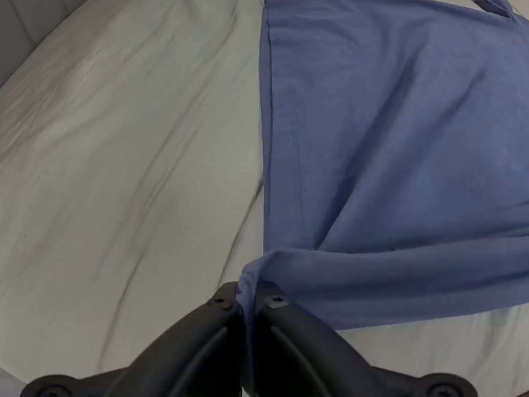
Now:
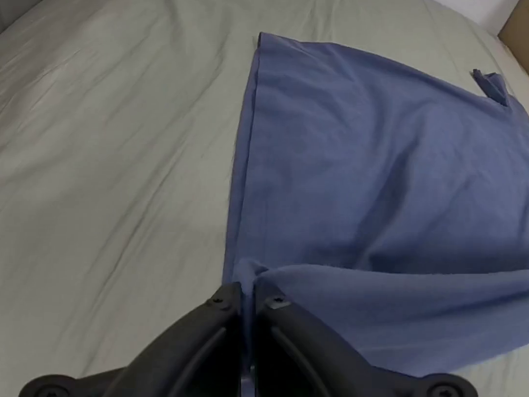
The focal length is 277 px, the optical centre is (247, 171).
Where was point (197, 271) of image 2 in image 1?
[239, 160]
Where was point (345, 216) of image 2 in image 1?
[368, 103]
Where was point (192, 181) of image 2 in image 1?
[226, 99]
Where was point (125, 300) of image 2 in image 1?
[175, 197]
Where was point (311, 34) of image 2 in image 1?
out of view
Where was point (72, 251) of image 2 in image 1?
[125, 170]
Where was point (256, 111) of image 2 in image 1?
[273, 45]
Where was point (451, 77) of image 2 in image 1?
[450, 0]
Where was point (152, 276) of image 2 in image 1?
[198, 172]
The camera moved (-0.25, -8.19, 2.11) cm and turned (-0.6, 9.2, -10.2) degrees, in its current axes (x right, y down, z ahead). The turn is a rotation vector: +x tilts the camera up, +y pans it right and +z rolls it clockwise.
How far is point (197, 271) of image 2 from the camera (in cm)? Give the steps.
Match in image 1: (239, 160)
Lens distortion: too large to triangulate
Estimated depth ≈ 18.0 cm
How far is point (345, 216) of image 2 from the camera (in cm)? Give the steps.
Match in image 1: (368, 103)
Lens distortion: too large to triangulate
Estimated depth ≈ 21.6 cm
